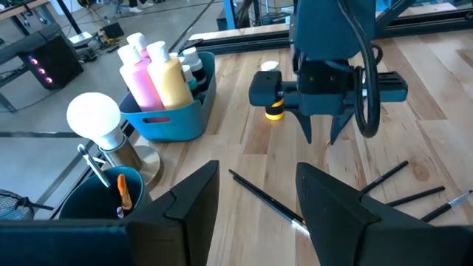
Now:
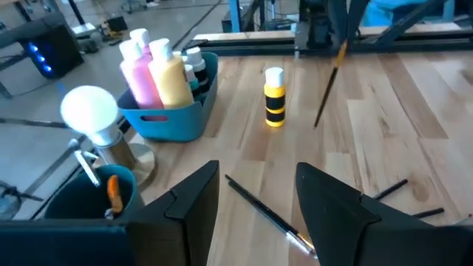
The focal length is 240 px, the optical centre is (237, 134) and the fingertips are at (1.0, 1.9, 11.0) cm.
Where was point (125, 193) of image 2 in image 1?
[133, 192]
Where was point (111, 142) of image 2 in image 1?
[116, 146]
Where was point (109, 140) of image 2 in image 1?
[115, 143]
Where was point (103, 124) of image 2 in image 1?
[108, 129]
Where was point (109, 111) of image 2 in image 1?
[113, 116]
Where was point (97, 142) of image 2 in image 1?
[103, 146]
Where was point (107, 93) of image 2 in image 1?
[109, 98]
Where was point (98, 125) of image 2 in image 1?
[103, 130]
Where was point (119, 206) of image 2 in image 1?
[128, 204]
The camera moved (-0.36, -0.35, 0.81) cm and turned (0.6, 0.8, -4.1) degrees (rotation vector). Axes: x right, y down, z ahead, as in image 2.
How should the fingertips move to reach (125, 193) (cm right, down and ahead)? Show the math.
In image 1: (133, 192)
Lens distortion: small
Corrected for the turn = (133, 192) rotated by (-0.6, -0.8, 4.1) degrees = (125, 187)
Shift in y = 187 - 193 = -6 px, too small to triangulate
Depth: about 24.5 cm
Right of the camera: about -11.6 cm
Down from the camera: about 6.0 cm
From the fingertips = (right, down, depth) - fingertips = (-11.6, 6.0, 24.5) - (1.0, 1.9, 11.0) = (-12.6, 4.1, 13.5) cm
Would the fingertips close on that exact spot? no
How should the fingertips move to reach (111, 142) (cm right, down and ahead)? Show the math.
In image 1: (116, 146)
Lens distortion: small
Corrected for the turn = (116, 146) rotated by (-0.6, -0.8, 4.1) degrees = (111, 140)
Shift in y = 140 - 142 = -2 px, too small to triangulate
Depth: about 30.8 cm
Right of the camera: about -16.4 cm
Down from the camera: about 1.0 cm
From the fingertips = (right, down, depth) - fingertips = (-16.4, 1.0, 30.8) - (1.0, 1.9, 11.0) = (-17.4, -0.9, 19.8) cm
Would the fingertips close on that exact spot? no
